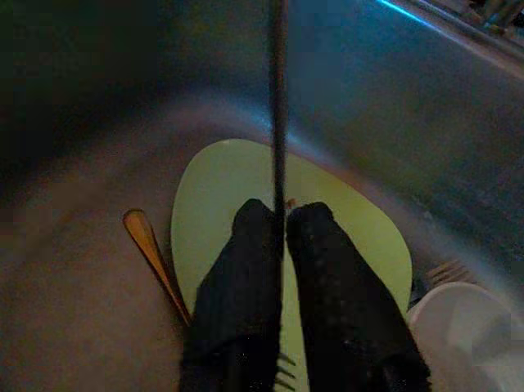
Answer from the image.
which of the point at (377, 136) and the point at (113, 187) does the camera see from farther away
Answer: point at (377, 136)
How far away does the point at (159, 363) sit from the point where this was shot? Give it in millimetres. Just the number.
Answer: 210
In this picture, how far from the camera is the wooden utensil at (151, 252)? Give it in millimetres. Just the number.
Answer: 245
